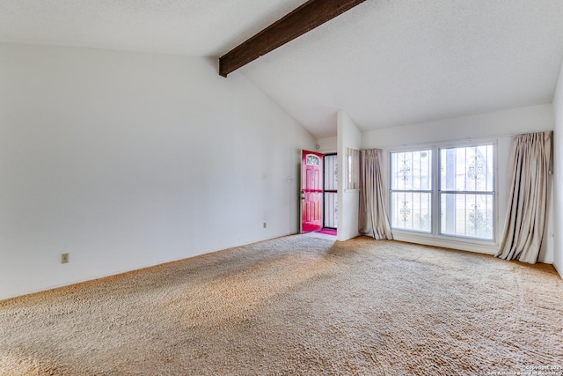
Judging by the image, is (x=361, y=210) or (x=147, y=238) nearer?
(x=147, y=238)

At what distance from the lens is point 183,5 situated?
98.2 inches

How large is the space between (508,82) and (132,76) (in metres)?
5.02

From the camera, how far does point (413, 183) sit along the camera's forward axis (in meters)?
4.95

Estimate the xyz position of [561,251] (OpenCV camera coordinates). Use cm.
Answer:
(339, 77, 302)

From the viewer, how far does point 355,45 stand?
3.35 metres

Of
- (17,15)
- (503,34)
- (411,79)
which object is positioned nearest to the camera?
(17,15)

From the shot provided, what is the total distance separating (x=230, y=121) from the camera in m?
4.40

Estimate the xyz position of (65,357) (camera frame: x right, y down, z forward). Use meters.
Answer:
(-1.46, 1.15, 1.70)

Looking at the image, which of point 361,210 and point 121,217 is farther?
point 361,210

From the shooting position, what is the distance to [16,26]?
2.31 metres

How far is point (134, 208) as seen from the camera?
331 centimetres

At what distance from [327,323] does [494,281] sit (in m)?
2.32

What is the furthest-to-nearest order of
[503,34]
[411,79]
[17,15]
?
[411,79] > [503,34] > [17,15]

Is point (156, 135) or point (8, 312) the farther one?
point (156, 135)

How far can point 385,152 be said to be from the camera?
5.21m

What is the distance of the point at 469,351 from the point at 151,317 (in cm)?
248

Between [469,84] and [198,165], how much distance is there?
13.6 feet

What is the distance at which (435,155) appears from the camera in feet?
15.3

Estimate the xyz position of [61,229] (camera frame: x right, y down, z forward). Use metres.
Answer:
(-2.47, 0.46, 2.80)

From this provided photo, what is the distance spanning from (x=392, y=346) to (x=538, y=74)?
3806mm

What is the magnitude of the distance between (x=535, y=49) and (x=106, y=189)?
5.30 meters

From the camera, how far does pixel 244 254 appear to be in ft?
13.4
